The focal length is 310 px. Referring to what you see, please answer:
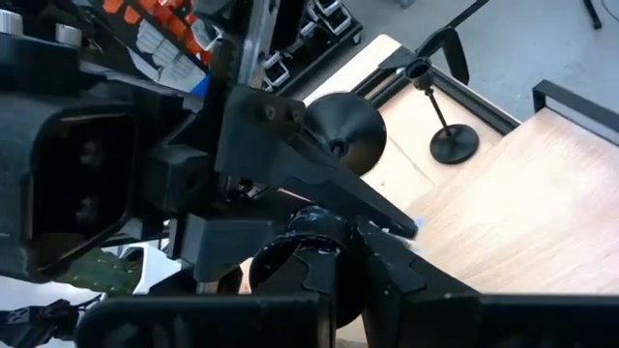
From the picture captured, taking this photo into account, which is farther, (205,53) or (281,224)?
(205,53)

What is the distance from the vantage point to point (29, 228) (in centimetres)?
8.0

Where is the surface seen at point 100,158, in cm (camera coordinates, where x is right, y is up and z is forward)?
(-6.7, 0.6, 9.8)

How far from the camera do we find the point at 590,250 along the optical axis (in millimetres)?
213

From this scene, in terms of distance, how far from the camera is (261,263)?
85 mm

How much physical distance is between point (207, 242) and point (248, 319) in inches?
3.71

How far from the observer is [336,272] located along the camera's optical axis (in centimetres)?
7.0

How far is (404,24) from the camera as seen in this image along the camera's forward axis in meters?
1.99

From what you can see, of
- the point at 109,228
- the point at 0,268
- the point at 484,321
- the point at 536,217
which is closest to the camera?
the point at 484,321

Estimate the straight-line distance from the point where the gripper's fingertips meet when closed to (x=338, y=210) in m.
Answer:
0.009

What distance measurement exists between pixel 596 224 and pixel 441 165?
25.5cm

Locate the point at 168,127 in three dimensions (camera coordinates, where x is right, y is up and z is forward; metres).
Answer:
(-0.055, 0.019, 0.121)

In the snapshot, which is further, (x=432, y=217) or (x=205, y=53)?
(x=205, y=53)

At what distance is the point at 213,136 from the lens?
126mm

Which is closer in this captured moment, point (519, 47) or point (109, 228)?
point (109, 228)

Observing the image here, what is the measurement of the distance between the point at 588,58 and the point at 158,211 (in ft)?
5.64

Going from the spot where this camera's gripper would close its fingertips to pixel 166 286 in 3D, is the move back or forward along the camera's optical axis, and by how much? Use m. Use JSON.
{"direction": "forward", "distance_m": 0.038}

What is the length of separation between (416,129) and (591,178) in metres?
0.31

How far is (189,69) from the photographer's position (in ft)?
8.27

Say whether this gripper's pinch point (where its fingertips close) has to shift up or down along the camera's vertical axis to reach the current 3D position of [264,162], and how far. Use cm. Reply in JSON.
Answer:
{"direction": "up", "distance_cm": 2.3}

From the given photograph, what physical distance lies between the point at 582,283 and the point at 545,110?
14.7 cm

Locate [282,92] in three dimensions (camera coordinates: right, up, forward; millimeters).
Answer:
(-196, 581, 2179)

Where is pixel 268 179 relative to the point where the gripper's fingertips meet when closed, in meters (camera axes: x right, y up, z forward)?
(-0.027, 0.017, 0.010)

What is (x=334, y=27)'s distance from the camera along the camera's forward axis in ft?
6.78

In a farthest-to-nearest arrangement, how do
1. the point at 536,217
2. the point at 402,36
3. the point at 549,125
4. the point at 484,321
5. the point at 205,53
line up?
the point at 205,53
the point at 402,36
the point at 549,125
the point at 536,217
the point at 484,321

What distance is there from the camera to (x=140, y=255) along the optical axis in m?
0.59

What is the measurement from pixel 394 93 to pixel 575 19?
1.39m
